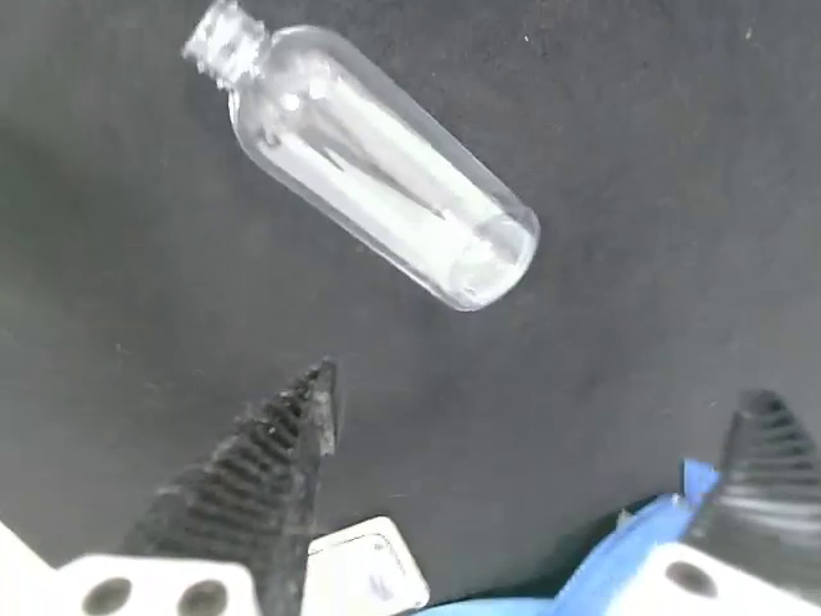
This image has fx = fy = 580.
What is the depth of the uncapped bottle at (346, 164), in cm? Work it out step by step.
True size ≈ 4.9 cm
Edges: (311, 204), (407, 95)
Size in pixels = sqrt((407 - 311)^2 + (204 - 95)^2) = 145 px
Depth = focal length * true size / size in pixels = 580 * 4.9 / 145 = 19.6 cm
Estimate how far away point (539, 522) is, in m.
0.329
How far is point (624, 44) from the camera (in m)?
0.201
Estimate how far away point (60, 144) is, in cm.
17.8
